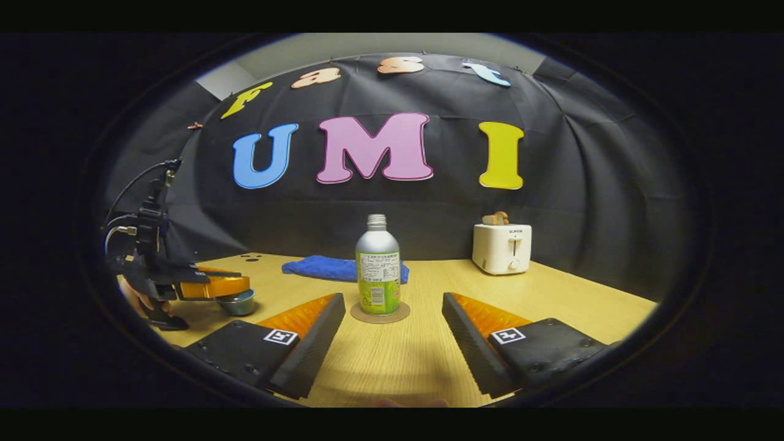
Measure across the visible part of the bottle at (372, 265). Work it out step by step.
Real size ~ 6.5 cm
Edge pixels: (356, 266), (401, 264)
Apparent size = sqrt((401 - 356)**2 + (266 - 264)**2) = 45 px
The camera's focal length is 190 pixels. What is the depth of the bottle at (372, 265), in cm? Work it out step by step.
Distance = focal length * real size / apparent size = 190 * 6.5 / 45 = 27.4 cm
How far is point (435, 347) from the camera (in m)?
0.202
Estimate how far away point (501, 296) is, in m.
0.332
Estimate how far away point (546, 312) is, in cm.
23.1
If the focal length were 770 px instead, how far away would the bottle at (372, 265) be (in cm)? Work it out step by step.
Distance = focal length * real size / apparent size = 770 * 6.5 / 45 = 111.2 cm
